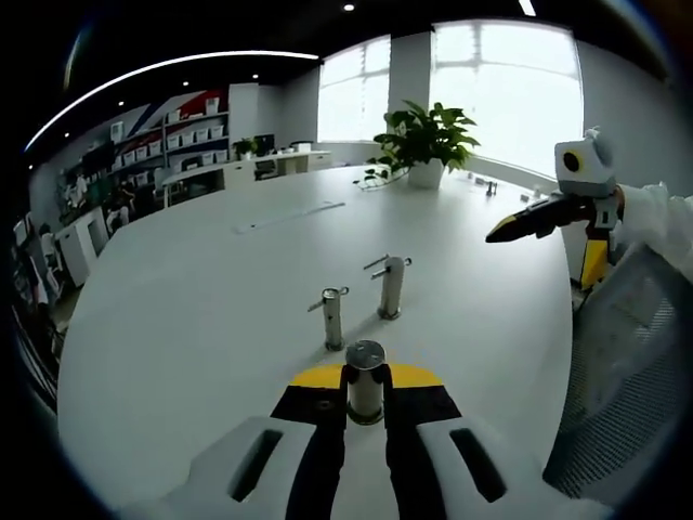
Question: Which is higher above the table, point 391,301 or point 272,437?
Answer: Point 272,437 is higher.

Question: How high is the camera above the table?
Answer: It's 17.3 centimetres up.

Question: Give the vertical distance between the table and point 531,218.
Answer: Its height is 11.6 centimetres.

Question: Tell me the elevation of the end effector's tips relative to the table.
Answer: The tips are 6.3 centimetres up.

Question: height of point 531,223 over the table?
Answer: Its height is 11.0 centimetres.

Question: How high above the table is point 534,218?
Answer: It's 11.7 centimetres up.

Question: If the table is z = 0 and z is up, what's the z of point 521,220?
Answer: It's 10.9 centimetres up.

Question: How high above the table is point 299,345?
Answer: It's 0.0 centimetres up.

